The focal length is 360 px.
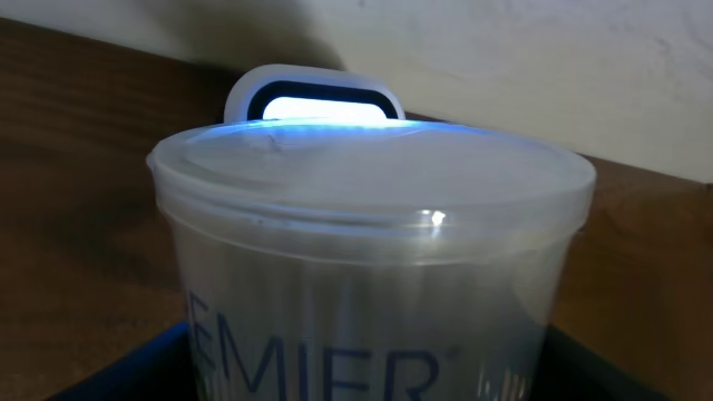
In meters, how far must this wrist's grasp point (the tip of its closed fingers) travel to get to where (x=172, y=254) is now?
0.14

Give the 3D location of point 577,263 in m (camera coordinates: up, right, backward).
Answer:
(-0.066, 0.232, -0.381)

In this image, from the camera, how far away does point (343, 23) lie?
20.3 cm

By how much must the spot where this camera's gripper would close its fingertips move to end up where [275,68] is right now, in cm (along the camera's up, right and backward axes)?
(8.8, -3.3, -5.2)

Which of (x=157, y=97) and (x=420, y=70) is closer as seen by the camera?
(x=157, y=97)

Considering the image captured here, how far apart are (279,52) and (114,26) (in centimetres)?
8.7

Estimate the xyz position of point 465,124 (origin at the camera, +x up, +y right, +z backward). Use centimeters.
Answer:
(7.2, 9.9, -33.9)

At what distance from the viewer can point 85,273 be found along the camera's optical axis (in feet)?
0.56

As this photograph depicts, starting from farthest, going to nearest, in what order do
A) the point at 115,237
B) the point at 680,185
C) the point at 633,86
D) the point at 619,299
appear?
the point at 680,185
the point at 619,299
the point at 633,86
the point at 115,237

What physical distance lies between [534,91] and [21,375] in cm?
35.2

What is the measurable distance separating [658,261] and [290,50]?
54.2 cm

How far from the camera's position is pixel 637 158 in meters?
0.47

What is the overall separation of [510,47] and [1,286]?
29.6 centimetres

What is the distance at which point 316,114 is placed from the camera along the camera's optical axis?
0.15 metres

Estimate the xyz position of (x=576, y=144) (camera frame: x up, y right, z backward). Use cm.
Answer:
(6.4, 24.4, -40.3)

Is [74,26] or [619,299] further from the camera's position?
[619,299]

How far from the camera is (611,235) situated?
43.0cm

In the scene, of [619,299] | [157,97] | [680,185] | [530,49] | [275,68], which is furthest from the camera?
[680,185]

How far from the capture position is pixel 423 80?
26.3cm

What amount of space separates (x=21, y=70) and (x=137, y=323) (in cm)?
13.7

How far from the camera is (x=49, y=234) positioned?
167 mm

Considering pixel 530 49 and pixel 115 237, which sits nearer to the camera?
pixel 115 237

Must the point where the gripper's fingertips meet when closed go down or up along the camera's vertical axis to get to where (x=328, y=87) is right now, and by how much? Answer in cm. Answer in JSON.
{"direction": "up", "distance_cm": 8.3}

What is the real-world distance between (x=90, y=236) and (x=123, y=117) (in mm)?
66

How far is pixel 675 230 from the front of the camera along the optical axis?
52.9 cm

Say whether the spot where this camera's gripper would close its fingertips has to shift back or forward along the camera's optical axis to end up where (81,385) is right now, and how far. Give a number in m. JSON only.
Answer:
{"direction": "back", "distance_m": 0.037}

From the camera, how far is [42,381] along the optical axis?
0.509 feet
